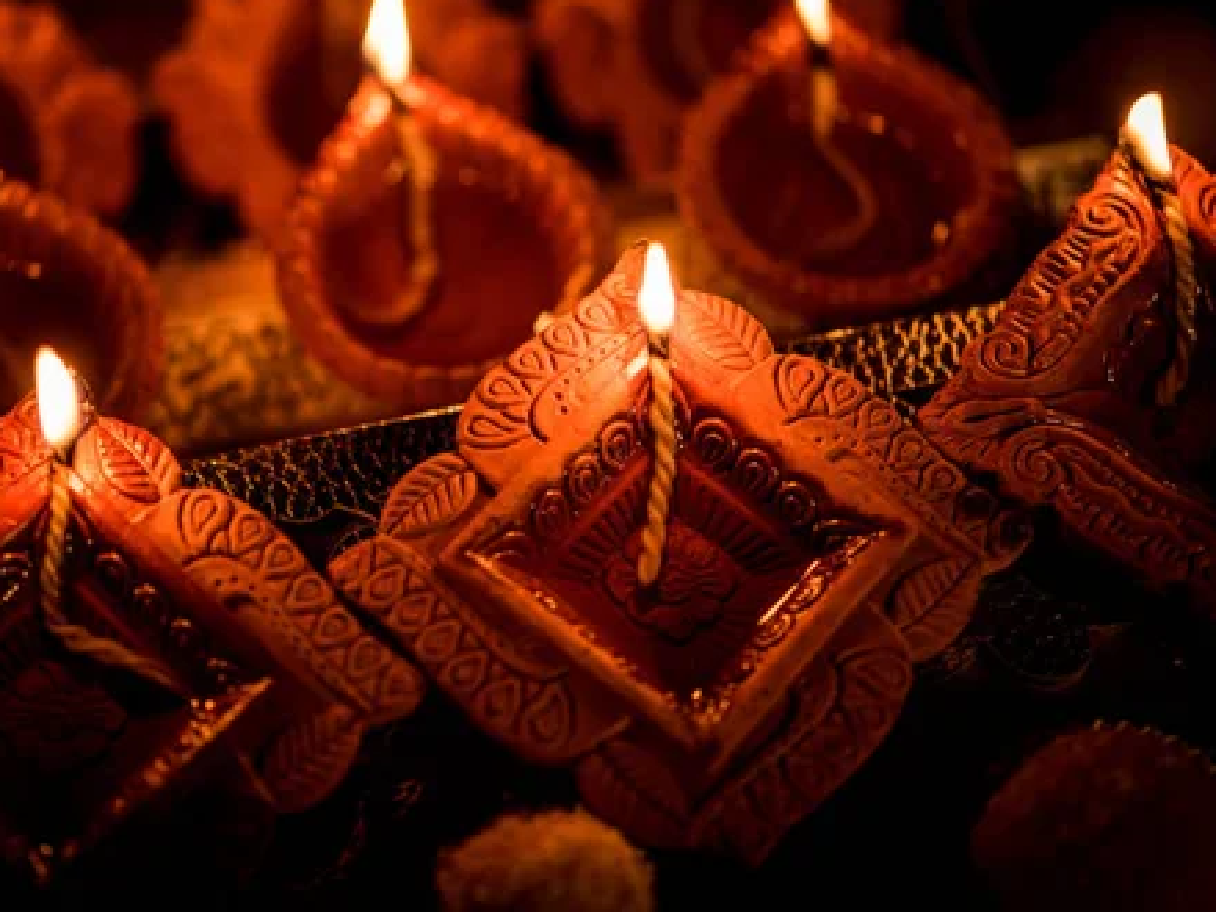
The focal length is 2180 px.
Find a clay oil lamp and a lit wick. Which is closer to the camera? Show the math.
Clay oil lamp: at (681, 562), depth ≈ 31.6 cm
Lit wick: at (413, 153), depth ≈ 36.5 cm
Compare the depths: 31.6 < 36.5
Closer: clay oil lamp
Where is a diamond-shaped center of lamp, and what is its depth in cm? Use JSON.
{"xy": [48, 703], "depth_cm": 30.7}
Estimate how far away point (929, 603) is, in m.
0.302
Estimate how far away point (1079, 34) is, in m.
0.477
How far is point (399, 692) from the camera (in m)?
0.299
